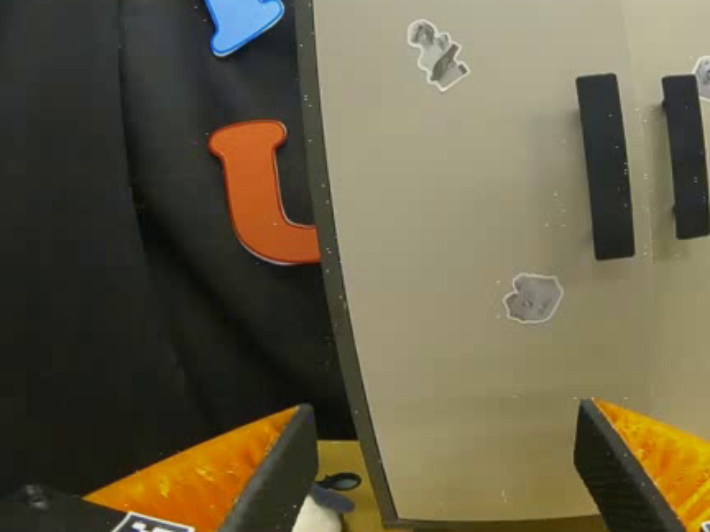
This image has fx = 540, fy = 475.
Would you say the cabinet at (571, 125) or the spot at pixel (245, 276) is farther from the camera?
[A] the cabinet at (571, 125)
[B] the spot at pixel (245, 276)
Answer:
B
Q: distance between the spot at pixel (102, 46) and the cabinet at (571, 125)?
[A] 102.7 in
[B] 37.6 in
[C] 22.7 in
[D] 62.1 in
Answer:
B
Estimate the distance from the camera to the spot at pixel (492, 524).
[A] 37.9 in
[B] 19.0 in
[C] 150.4 in
[D] 75.5 in
Answer:
B
Relative to the camera, is the spot at pixel (281, 30) nearer than the spot at pixel (260, 371)?
[A] Yes
[B] No
Answer:
A
For this photo, is the spot at pixel (482, 115) or the spot at pixel (102, 46) closer to the camera?
[A] the spot at pixel (102, 46)
[B] the spot at pixel (482, 115)
Answer:
B
Does the gap between the lens and the spot at pixel (554, 222) exceed 30 in?
[A] No
[B] Yes
Answer:
A
Tell me the distance between the spot at pixel (260, 371) and the spot at pixel (281, 30).
[A] 54.3 in
[B] 19.3 in
[C] 32.4 in
Answer:
C
